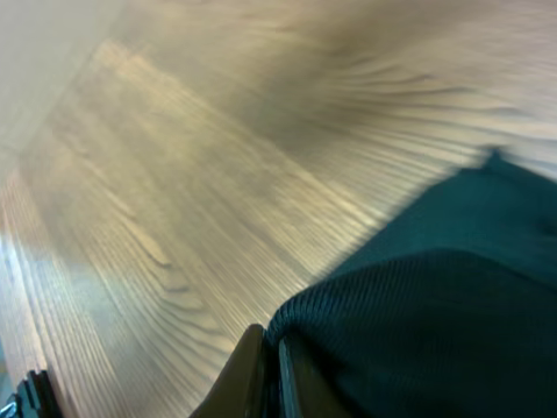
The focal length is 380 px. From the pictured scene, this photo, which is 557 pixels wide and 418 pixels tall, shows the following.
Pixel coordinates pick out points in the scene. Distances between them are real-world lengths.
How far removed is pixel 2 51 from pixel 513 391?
0.768 metres

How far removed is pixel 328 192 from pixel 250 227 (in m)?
0.081

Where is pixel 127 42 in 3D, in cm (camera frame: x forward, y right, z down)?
(60.4, -24.5, -27.0)

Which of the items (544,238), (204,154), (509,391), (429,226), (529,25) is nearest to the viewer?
(509,391)

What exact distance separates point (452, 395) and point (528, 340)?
0.167 ft

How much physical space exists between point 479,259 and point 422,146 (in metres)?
0.107

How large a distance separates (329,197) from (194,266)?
0.152 m

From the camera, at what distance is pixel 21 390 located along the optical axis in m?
0.412

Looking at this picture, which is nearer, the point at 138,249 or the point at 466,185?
the point at 466,185

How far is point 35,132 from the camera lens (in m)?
0.667

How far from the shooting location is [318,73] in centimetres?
37.9

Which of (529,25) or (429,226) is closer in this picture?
(429,226)

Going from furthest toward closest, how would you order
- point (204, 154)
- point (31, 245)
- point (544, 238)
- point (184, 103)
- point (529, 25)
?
1. point (31, 245)
2. point (184, 103)
3. point (204, 154)
4. point (529, 25)
5. point (544, 238)

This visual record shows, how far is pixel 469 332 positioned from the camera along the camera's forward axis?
0.214 m

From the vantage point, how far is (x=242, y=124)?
408 millimetres

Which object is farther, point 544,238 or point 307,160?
point 307,160

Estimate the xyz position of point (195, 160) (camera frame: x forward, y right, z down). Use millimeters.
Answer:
(426, -94, -55)

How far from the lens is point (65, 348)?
42.9 cm

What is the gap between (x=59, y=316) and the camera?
45.4 cm

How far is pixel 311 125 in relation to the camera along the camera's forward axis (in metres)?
0.362

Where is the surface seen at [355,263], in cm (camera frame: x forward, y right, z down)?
(29.4, 5.9, 4.2)

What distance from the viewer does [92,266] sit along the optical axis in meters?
0.454

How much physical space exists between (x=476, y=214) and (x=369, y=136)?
112 mm
